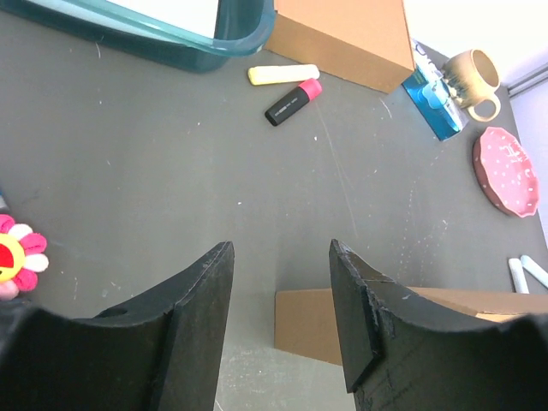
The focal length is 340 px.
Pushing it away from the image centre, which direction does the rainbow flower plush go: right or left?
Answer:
Left
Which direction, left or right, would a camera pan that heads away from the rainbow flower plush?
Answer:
Right
